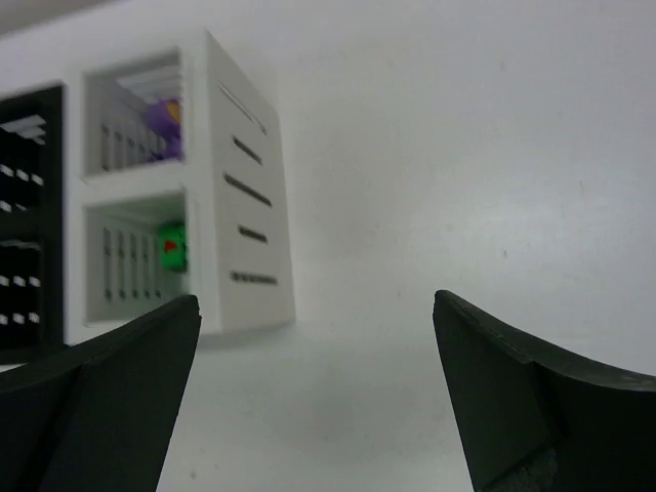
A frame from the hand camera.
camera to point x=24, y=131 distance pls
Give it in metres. 0.311 metres, roughly.
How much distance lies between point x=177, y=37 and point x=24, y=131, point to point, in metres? About 0.158 metres apart.
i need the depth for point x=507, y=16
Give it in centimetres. Roughly 33.3 centimetres from the viewpoint.
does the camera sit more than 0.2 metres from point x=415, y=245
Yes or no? yes
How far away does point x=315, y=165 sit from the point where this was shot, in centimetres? About 36.0 centimetres.
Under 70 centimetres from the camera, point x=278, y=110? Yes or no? yes
